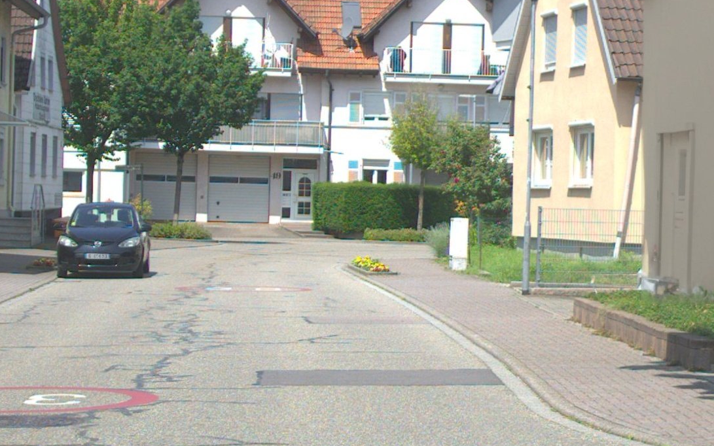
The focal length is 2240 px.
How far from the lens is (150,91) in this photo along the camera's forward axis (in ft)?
233

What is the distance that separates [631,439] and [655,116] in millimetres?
34209

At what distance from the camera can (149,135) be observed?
75.0m

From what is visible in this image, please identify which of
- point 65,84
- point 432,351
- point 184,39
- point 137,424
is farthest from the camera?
point 184,39

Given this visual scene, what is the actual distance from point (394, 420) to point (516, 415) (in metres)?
0.94

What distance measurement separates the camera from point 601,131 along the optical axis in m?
51.9

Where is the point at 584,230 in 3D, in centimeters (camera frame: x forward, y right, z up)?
(5229, 530, -17)

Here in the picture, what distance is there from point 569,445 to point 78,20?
55.6 meters

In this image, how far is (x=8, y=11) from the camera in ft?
186

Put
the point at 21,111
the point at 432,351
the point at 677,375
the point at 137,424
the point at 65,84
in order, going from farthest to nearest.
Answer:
1. the point at 65,84
2. the point at 21,111
3. the point at 432,351
4. the point at 677,375
5. the point at 137,424

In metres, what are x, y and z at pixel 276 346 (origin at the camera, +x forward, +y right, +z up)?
(23.64, -0.85, -1.29)

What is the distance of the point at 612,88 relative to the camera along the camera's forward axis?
5022 centimetres

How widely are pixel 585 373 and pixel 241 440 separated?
5962 mm

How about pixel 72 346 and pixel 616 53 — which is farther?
pixel 616 53

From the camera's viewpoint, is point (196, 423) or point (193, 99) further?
point (193, 99)

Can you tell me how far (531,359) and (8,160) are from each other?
122 feet

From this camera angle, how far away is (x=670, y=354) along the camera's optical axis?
71.0 feet

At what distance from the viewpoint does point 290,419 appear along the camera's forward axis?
15.9 metres

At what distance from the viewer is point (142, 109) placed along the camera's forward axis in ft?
235

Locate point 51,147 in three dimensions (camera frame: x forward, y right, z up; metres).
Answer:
(63.99, -8.72, 2.14)

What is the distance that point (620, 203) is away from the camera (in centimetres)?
4965

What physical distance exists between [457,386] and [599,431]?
3.48 metres

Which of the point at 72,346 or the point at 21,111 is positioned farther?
the point at 21,111
